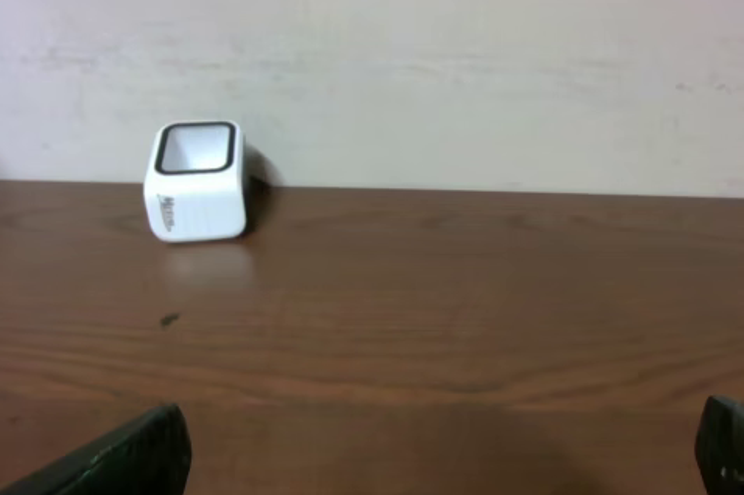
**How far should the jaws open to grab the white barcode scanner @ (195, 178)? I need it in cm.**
8.8

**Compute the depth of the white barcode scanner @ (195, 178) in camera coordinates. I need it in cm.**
46.8

